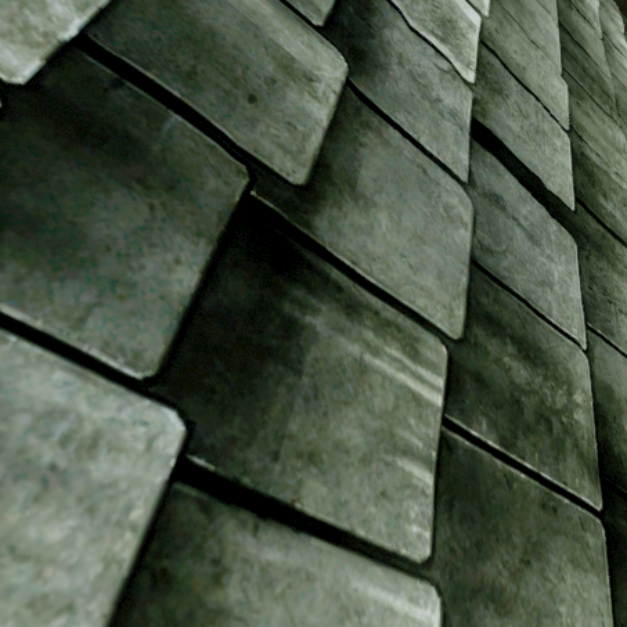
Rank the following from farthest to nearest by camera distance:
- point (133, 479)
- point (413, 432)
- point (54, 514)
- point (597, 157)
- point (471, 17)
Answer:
point (597, 157)
point (471, 17)
point (413, 432)
point (133, 479)
point (54, 514)

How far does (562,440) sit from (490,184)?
1.10 meters

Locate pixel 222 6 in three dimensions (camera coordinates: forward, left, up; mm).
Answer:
(1391, 286, 934)

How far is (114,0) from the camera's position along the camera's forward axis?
1.15m

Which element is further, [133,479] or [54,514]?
[133,479]

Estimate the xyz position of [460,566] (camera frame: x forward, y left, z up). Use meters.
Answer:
(1.15, -0.38, -0.66)

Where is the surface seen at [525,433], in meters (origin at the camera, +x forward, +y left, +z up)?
(1.52, -0.70, -0.41)

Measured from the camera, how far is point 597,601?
4.64ft

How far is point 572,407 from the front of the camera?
69.0 inches

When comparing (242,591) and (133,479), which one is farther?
(242,591)

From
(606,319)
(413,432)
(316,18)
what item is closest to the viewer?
(413,432)

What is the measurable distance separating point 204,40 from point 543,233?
1.68 meters

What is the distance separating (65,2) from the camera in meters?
1.04

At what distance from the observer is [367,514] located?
3.36ft

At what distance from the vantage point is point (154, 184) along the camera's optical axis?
1003 mm

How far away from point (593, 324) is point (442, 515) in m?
1.45

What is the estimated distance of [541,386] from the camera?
1.68 meters

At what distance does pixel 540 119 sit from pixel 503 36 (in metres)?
0.60

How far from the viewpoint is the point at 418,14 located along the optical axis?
2.26 m

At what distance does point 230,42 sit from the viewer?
1.35 meters

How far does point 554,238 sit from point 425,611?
183cm

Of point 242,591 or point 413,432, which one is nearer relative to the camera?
point 242,591

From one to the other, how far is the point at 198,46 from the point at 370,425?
1.14 m
